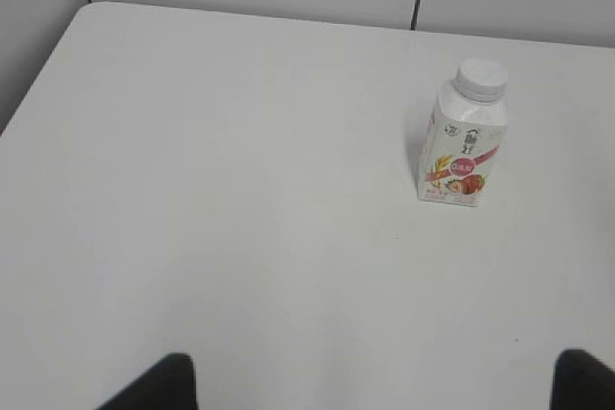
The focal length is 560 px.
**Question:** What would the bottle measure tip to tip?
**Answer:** 0.12 m.

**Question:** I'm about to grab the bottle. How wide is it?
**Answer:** 0.06 m.

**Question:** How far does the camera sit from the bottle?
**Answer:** 0.44 m.

